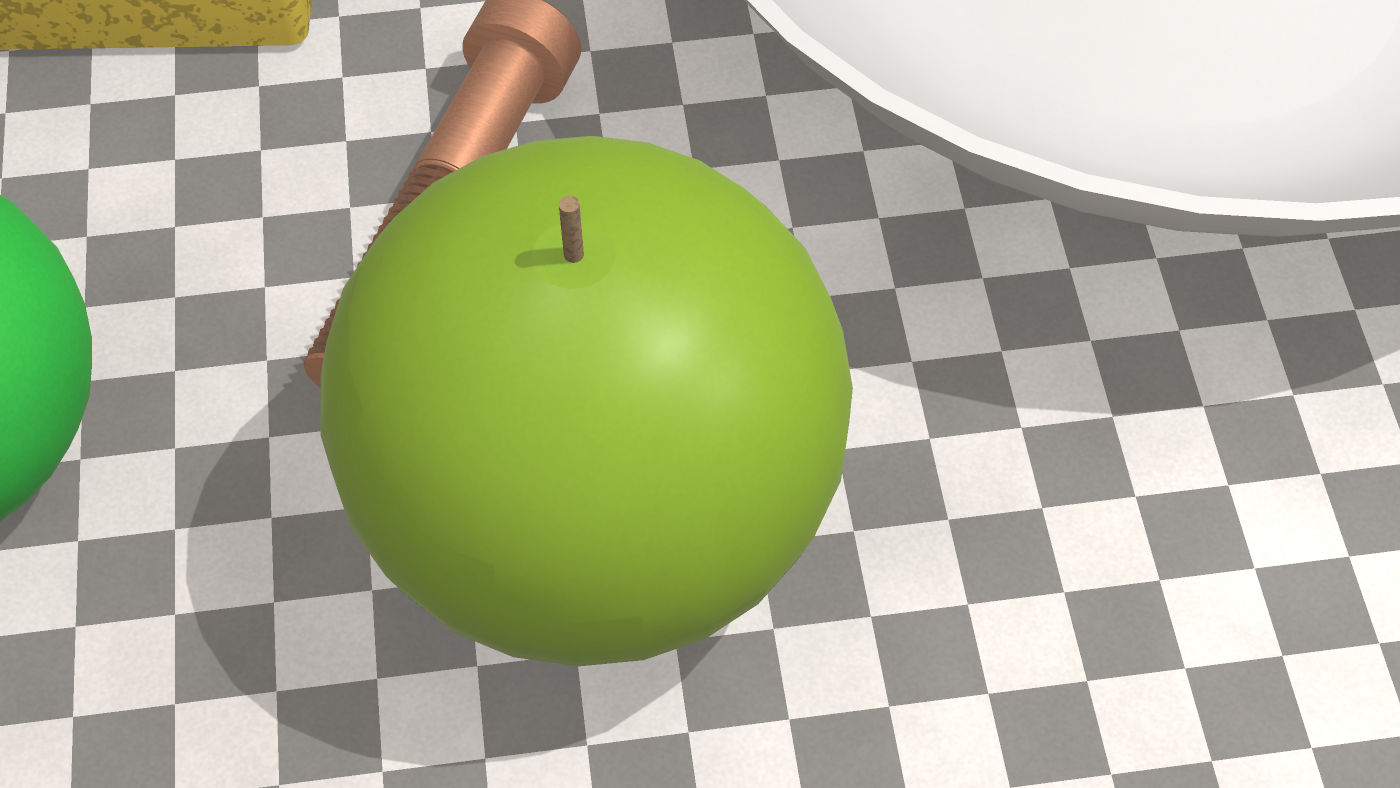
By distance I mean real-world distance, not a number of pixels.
Tell me how far it is between point x=360, y=555 and point x=629, y=397.
Around 8 cm.
Tell me how far it is between point x=1019, y=442 and point x=498, y=77.
Around 10 cm.
Tell me how far it is between point x=693, y=648 and point x=747, y=376.
Around 6 cm.
